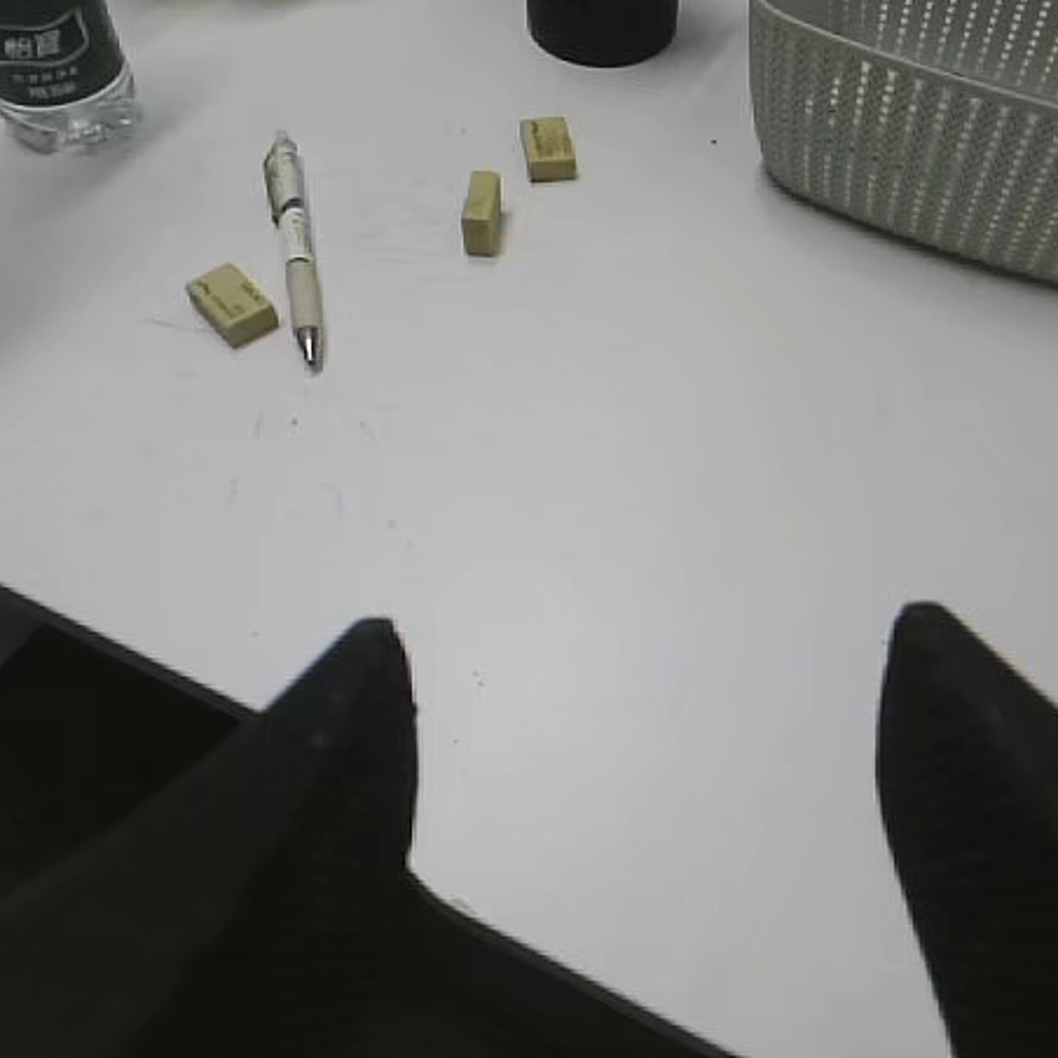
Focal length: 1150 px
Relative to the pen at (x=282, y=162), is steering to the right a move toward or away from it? Away from
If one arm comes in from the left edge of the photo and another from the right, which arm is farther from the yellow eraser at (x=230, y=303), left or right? Right
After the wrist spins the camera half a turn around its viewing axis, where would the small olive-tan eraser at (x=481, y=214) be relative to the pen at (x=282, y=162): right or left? Left
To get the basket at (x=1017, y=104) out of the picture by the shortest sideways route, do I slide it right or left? Right
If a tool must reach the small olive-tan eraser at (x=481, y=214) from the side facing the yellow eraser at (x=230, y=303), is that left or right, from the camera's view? Left
